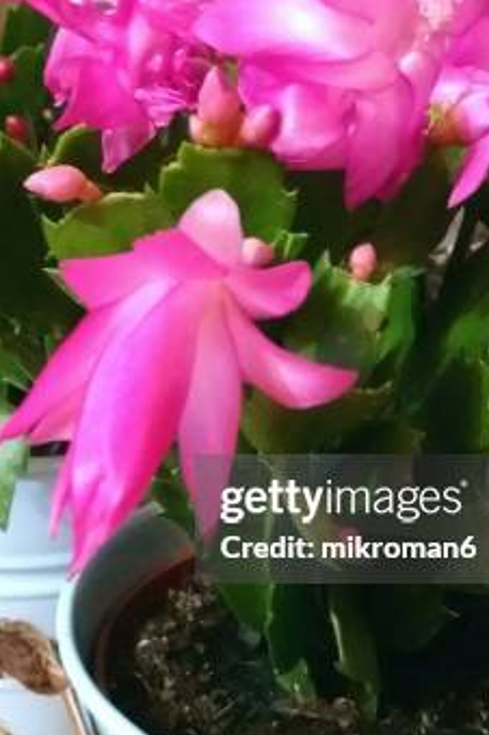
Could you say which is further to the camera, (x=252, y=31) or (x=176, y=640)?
(x=176, y=640)

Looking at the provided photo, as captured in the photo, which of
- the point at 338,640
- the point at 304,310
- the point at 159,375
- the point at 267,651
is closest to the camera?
the point at 159,375

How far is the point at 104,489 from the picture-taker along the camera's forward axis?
294 mm

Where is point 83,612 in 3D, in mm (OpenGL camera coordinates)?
(-61, -93, -519)

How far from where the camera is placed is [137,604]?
552 millimetres

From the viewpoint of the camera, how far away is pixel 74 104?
1.24 feet

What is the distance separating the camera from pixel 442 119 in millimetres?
371

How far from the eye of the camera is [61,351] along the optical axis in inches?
12.1

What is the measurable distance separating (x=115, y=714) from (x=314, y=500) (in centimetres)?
12

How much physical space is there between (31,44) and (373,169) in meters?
0.30

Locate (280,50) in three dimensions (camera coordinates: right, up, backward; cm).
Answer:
(1, 8, -32)

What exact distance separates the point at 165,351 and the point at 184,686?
9.9 inches

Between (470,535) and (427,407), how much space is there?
0.04 m

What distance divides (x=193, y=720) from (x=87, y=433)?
0.24 metres

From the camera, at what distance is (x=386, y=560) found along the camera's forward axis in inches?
17.6

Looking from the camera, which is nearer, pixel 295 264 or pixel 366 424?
pixel 295 264

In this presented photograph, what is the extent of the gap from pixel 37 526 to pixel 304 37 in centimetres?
32

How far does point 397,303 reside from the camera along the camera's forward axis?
1.37 ft

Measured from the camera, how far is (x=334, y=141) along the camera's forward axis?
0.35 meters

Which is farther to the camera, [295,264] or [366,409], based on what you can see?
[366,409]

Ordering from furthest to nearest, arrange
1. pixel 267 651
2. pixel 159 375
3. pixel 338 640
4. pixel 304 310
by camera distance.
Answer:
pixel 267 651
pixel 338 640
pixel 304 310
pixel 159 375

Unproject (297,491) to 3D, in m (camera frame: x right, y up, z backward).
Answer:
(0.02, -0.04, -0.40)

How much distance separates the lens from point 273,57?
326mm
